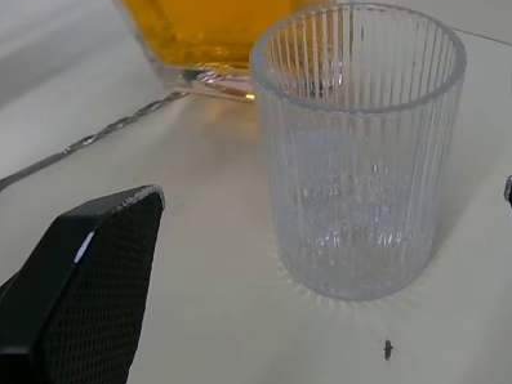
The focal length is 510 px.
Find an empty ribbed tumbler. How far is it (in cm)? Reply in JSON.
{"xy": [359, 152], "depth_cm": 14.5}
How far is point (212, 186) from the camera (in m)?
0.246
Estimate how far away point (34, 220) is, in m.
0.236
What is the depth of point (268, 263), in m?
0.213
